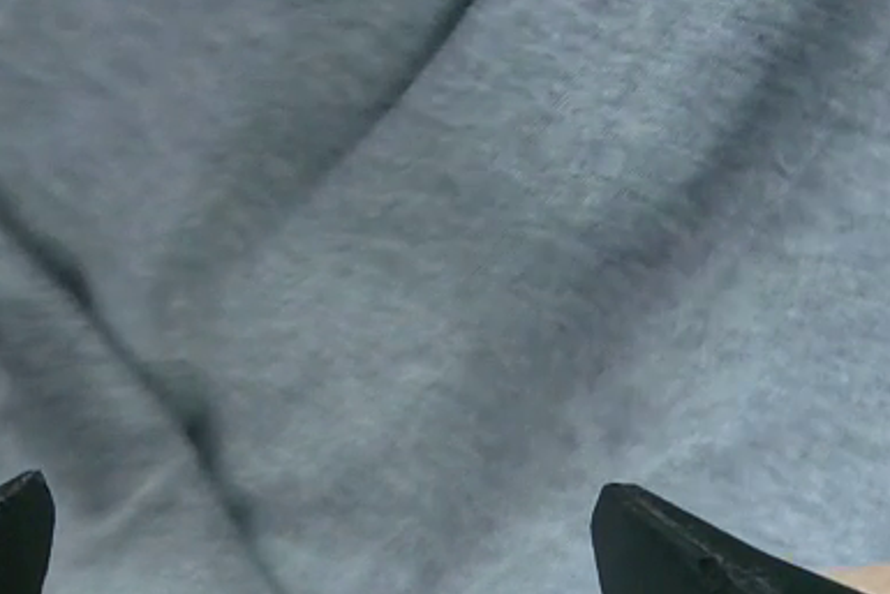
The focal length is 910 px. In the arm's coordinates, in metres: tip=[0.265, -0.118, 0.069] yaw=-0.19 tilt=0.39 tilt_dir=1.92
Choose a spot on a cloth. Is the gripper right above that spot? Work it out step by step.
Cloth: pixel (382, 190)
Going straight down, the gripper lands at: (376, 369)
Offset right in the image ≈ 0.001 m
Offset up in the image ≈ 0.040 m
Image right, in the arm's axes = (cos(yaw), sin(yaw)) = (cos(-0.19), sin(-0.19)) = (0.982, -0.189)
Image up, in the arm's axes = (-sin(yaw), cos(yaw)) = (0.189, 0.982)
Move = offset right * image right + offset up * image up = 0.001 * (0.982, -0.189) + 0.040 * (0.189, 0.982) = (0.009, 0.039) m
Goal = tip + move = (0.265, -0.118) + (0.009, 0.039) = (0.274, -0.079) m
Length of the move = sqrt(0.009^2 + 0.039^2) = 0.040 m
Lined up (within 0.02 m)? 0.040 >= 0.02, so no
